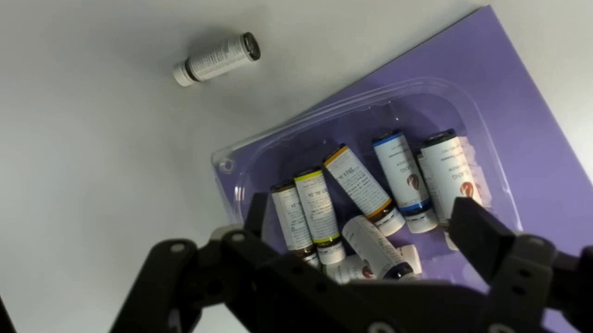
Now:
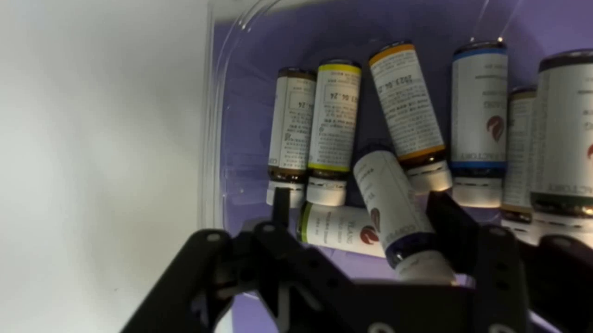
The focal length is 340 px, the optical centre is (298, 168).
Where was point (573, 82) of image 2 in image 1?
[436, 154]
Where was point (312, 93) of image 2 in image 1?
[297, 196]
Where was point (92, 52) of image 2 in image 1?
[137, 212]
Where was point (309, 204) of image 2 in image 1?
[324, 265]
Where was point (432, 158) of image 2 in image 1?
[386, 210]
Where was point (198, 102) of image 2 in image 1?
[224, 220]
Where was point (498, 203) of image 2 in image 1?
[436, 224]
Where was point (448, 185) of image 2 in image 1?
[402, 223]
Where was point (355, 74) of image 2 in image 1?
[318, 176]
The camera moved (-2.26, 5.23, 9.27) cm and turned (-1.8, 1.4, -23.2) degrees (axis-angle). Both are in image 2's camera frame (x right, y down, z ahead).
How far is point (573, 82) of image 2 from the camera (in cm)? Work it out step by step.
In image 1: (436, 154)
Lens distortion: small
With the camera's turn undone = (436, 154) rotated by (1.8, -1.4, 23.2) degrees = (423, 197)
Shift in x = 423 − 573 = -150 px
Pixels from centre = 423 − 298 = 125 px
Depth = (focal length × move right − pixels from centre × move ahead) ÷ shift = (340 × (-2.26) − 125 × 9.27) ÷ (-150) = (-768.4 − 1158.75) ÷ (-150) = -1927.15 ÷ (-150) = 12.8 cm
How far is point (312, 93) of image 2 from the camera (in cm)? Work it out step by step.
In image 1: (297, 196)
Lens distortion: small
With the camera's turn undone = (297, 196) rotated by (1.8, -1.4, 23.2) degrees = (280, 181)
Shift in y = 181 − 93 = 88 px
Pixels from centre = 181 − 168 = 13 px
Depth = (focal length × move down − pixels from centre × move ahead) ÷ shift = (340 × 5.23 − 13 × 9.27) ÷ 88 = (1778.2 − 120.51) ÷ 88 = 1657.69 ÷ 88 = 18.8 cm
